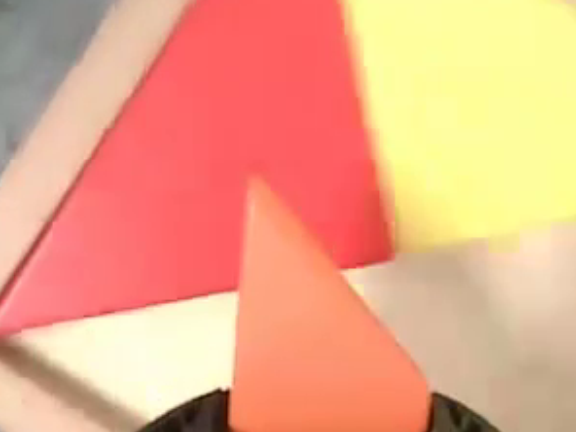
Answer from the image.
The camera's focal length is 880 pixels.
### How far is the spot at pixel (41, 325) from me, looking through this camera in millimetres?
153 millimeters.

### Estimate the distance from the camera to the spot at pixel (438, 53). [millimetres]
152 millimeters.

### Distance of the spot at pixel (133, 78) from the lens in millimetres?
150 millimeters.

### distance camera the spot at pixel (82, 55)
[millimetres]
153 millimeters.

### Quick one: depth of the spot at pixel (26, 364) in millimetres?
155 millimeters.

